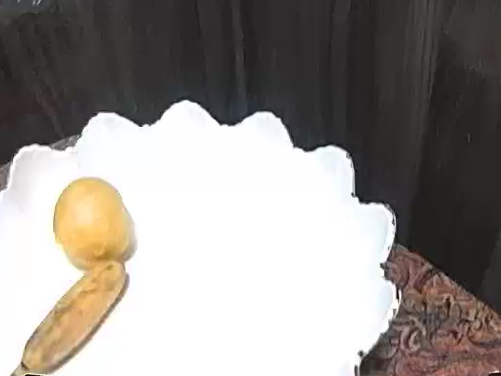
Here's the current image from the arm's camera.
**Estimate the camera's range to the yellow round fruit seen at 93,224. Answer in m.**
0.366 m.

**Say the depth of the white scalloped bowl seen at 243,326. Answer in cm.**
35.8 cm.

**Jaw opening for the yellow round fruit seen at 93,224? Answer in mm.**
51 mm.

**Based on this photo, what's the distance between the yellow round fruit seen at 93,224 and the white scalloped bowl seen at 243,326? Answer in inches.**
4.6 in.

